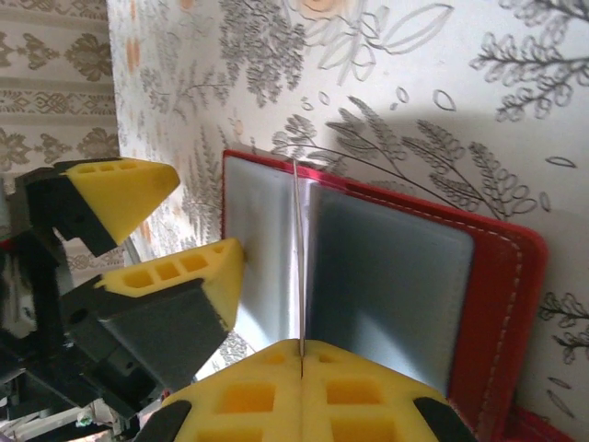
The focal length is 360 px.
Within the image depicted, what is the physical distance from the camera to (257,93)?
6.41 inches

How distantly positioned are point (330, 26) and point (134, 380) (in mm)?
156

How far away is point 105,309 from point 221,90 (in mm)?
127

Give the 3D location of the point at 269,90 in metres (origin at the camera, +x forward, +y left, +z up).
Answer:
(0.154, 0.012, 0.056)

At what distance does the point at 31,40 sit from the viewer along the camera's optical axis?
506 millimetres

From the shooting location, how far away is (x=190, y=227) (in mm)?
280

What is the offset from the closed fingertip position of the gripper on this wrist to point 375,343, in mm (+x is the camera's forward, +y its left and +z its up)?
(15, -22, -2)

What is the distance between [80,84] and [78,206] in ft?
1.463

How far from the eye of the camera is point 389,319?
102mm

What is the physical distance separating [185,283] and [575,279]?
12.2 cm

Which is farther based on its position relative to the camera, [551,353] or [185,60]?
[185,60]

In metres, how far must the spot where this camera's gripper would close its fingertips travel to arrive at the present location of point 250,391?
0.025

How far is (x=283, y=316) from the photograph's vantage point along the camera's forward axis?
156 mm

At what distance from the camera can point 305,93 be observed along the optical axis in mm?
132

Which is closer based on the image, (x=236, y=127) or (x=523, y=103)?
(x=523, y=103)

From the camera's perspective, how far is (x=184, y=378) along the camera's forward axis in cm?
15.2

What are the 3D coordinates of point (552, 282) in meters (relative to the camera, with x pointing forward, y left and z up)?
(0.071, -0.051, -0.012)

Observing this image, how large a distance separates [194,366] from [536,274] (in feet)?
0.435

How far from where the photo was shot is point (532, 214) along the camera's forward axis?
7.2 cm

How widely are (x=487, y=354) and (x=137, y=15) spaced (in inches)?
15.65

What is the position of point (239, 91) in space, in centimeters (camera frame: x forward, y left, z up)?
(17.7, 2.8, 6.4)

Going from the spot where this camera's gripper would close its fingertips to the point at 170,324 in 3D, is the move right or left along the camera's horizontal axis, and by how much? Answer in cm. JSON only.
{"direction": "left", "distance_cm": 4.9}

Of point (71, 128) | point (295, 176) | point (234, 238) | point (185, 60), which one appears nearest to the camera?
point (295, 176)

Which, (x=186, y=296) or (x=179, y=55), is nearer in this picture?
(x=186, y=296)

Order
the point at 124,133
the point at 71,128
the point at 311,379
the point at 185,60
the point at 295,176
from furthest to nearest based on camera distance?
1. the point at 71,128
2. the point at 124,133
3. the point at 185,60
4. the point at 295,176
5. the point at 311,379

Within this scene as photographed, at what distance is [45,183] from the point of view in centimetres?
20.2

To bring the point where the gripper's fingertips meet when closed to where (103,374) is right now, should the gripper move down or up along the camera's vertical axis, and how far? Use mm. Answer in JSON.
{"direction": "down", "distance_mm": 26}
